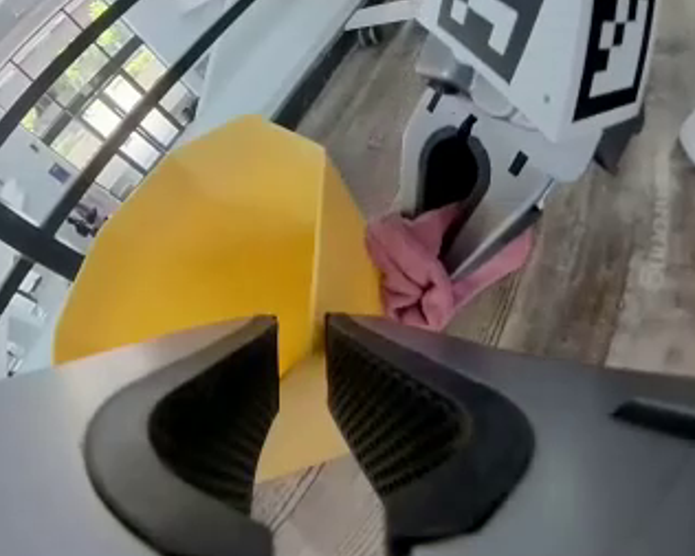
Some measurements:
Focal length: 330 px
Pixel (45,247) and pixel (592,113) differ in depth, and the closer of them is pixel (592,113).
Pixel (502,168) appears at a camera distance of six inches.
Pixel (506,198) lies at roughly six inches from the camera.
Pixel (491,104) sits five inches from the camera.
Seen from the camera, pixel (484,108) lies at a depth of five inches.
distance from pixel (506,198) to pixel (423,376) is roughly five inches
Measured point to point, pixel (491,104) and pixel (592,113) are two inches apart.
